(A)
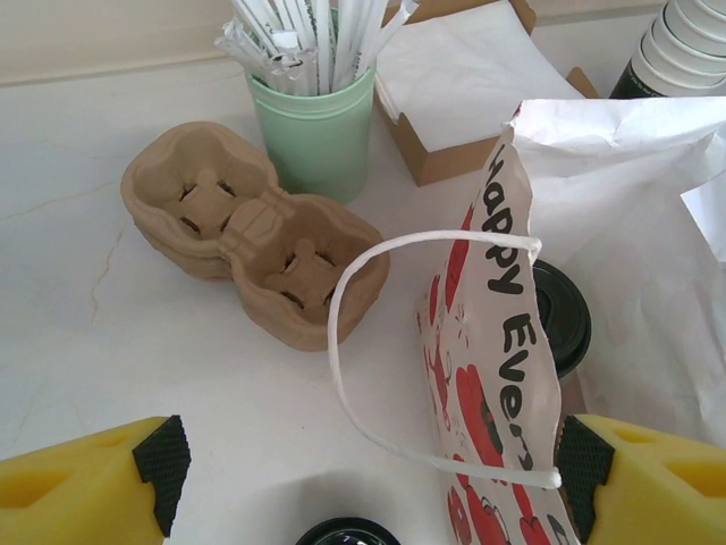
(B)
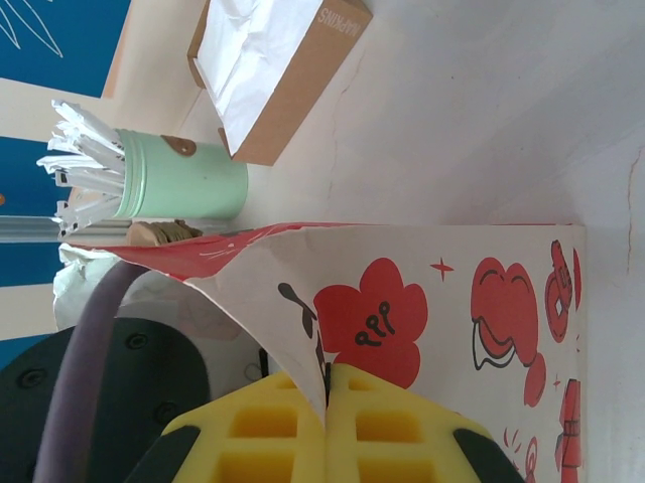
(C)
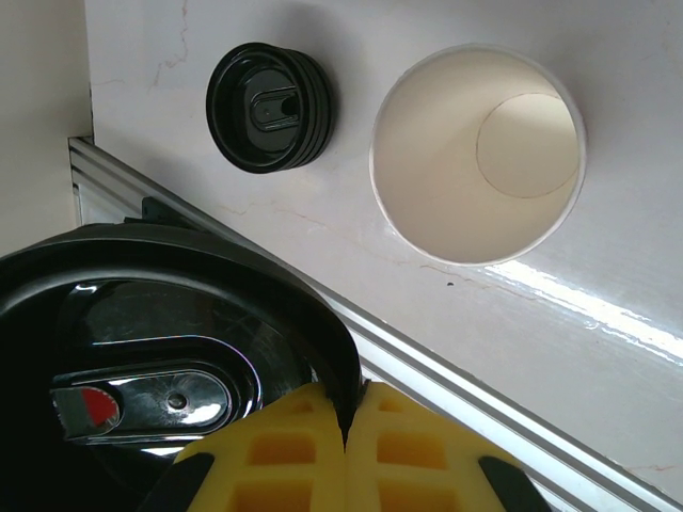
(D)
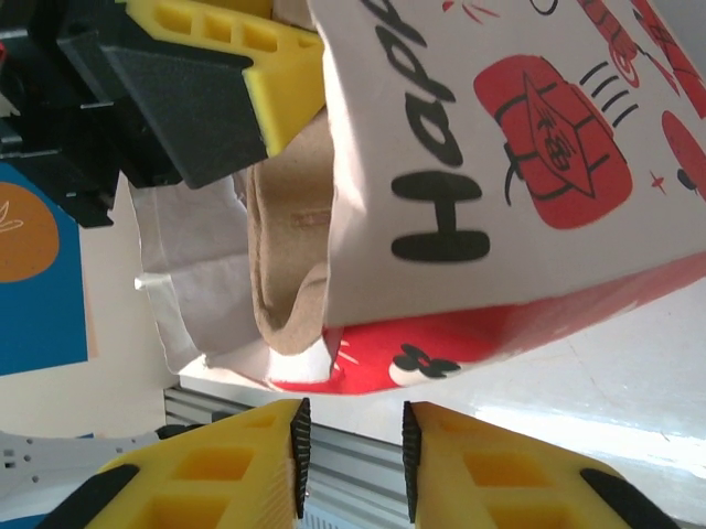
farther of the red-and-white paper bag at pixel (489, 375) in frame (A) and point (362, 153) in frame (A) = point (362, 153) in frame (A)
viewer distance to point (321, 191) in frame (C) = 0.358 m
